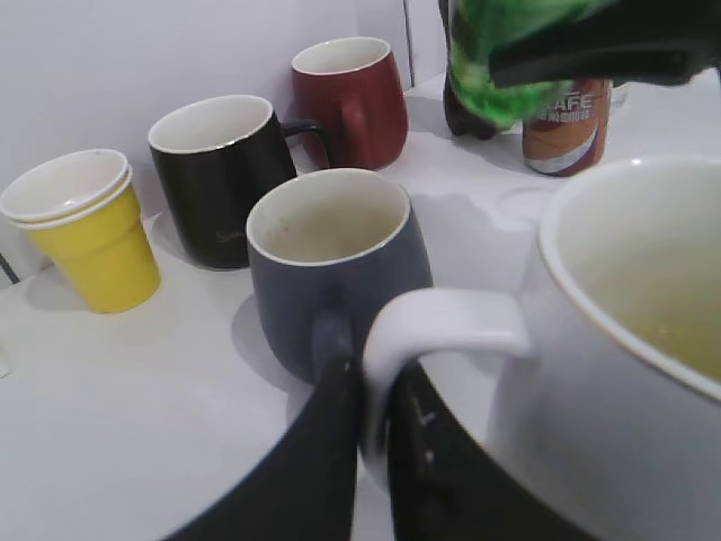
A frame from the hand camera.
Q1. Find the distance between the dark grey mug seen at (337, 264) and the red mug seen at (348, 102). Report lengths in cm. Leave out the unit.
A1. 20

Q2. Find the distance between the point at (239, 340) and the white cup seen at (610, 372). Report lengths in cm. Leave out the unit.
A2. 26

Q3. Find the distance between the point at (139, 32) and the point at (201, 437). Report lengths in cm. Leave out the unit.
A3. 28

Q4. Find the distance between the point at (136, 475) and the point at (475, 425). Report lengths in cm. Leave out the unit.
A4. 16

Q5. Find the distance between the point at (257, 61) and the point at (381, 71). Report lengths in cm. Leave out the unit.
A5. 11

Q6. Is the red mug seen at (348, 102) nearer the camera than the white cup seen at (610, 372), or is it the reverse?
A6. white cup

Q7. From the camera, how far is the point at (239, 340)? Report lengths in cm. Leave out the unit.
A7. 32

